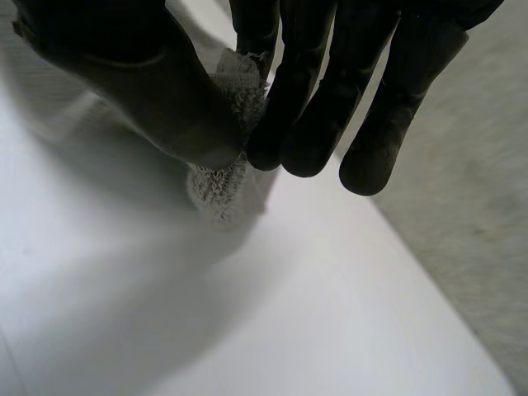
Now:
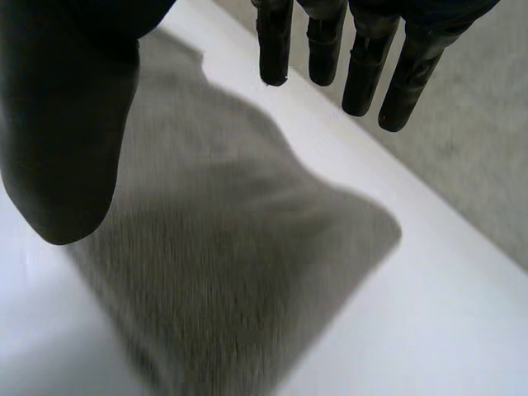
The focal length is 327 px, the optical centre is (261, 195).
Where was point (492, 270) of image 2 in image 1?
[393, 271]
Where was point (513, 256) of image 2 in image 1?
[421, 260]
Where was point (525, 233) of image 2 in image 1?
[434, 239]
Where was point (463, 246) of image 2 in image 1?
[370, 244]
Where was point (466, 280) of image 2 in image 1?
[360, 279]
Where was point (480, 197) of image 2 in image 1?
[401, 198]
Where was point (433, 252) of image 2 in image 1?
[332, 247]
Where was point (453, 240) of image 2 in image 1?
[361, 237]
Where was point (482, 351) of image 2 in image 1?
[348, 348]
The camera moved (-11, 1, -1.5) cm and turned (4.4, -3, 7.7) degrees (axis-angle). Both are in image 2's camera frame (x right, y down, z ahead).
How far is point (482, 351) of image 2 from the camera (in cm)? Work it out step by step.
In image 1: (348, 348)
Lens distortion: small
Without the rotation = (348, 348) rotated by (-4.4, 3, -7.7) degrees = (393, 368)
Disparity in x = 393 - 482 = -89 px
Pixels from centre = 393 - 261 = 132 px
Depth = (focal length * move right - pixels from centre * move ahead) / disparity = (327 * (-11) - 132 * (-1.5)) / (-89) = (-3597 - (-198)) / (-89) = -3399 / (-89) = 38.2 cm
